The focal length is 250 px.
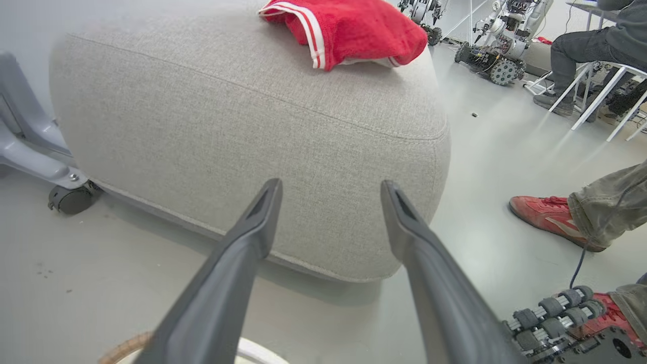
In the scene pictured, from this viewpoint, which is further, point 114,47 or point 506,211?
point 506,211

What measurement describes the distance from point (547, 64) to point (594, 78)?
0.733 metres

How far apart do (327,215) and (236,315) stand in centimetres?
21.5

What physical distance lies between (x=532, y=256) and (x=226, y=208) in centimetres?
71.9

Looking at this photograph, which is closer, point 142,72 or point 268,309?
point 142,72

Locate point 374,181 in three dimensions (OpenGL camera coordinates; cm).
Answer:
(5.2, -0.7, -25.5)

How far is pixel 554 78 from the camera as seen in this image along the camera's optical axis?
1578mm

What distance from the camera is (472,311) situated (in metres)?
0.057

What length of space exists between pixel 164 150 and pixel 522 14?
2.493 meters

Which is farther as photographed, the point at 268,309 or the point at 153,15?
the point at 268,309

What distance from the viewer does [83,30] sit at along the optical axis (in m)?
0.285

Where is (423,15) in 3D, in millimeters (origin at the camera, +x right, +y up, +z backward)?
(880, 1402, -2155)

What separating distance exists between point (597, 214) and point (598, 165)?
0.886m

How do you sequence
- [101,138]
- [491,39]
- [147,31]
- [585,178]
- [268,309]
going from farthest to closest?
[491,39], [585,178], [268,309], [101,138], [147,31]

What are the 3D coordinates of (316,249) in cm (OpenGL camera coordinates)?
(-1.0, -9.6, -31.6)

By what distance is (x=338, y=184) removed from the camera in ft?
0.850

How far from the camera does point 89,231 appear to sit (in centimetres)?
42.5

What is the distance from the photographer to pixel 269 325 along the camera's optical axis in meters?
0.384

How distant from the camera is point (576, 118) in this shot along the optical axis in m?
1.597

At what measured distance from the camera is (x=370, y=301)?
0.447 m

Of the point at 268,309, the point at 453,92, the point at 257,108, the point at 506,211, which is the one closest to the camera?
the point at 257,108

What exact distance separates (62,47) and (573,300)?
704mm

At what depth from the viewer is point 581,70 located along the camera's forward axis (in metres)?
1.501
